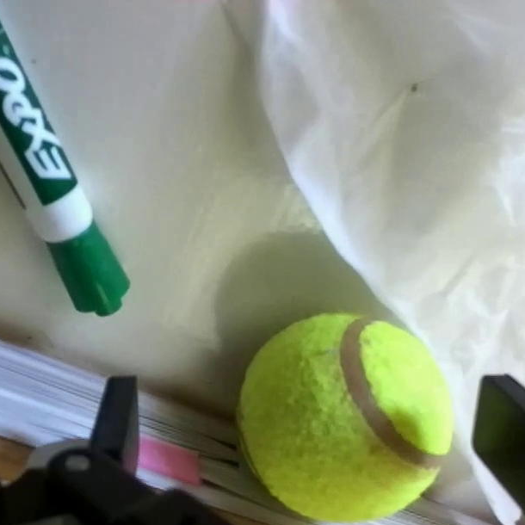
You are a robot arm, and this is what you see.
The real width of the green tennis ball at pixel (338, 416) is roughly 62 mm.
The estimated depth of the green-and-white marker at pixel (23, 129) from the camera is 155 mm.
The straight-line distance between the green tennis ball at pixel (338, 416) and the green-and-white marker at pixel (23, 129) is 109 mm.
